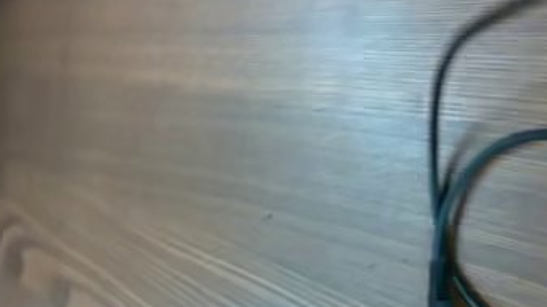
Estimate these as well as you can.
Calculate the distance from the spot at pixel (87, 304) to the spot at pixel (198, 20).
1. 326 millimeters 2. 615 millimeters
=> 1.
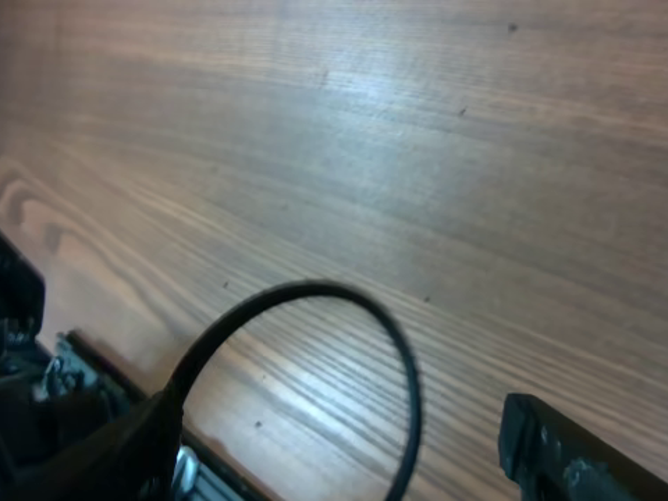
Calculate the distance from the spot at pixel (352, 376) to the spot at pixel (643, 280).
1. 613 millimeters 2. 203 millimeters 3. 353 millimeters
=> 2.
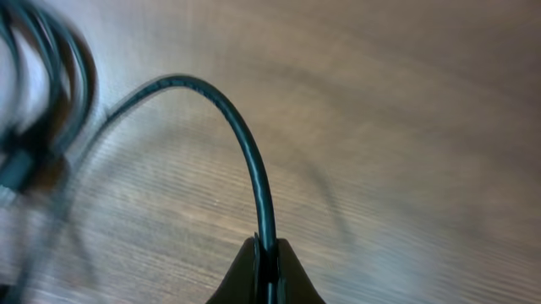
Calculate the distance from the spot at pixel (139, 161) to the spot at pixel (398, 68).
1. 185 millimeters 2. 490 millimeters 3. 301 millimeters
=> 1.
